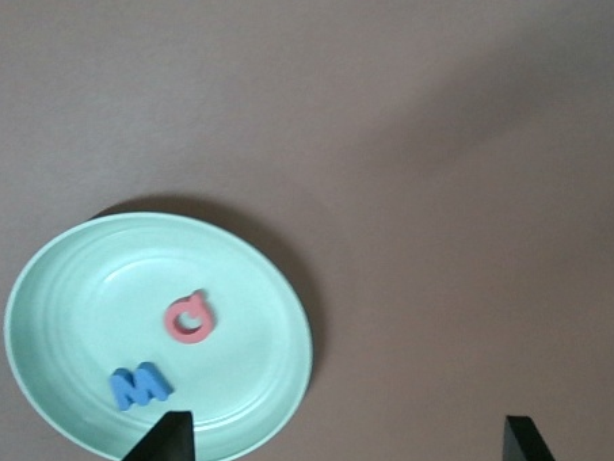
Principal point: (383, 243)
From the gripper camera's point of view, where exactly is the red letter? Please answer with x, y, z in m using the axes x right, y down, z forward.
-0.134, 0.051, 0.362
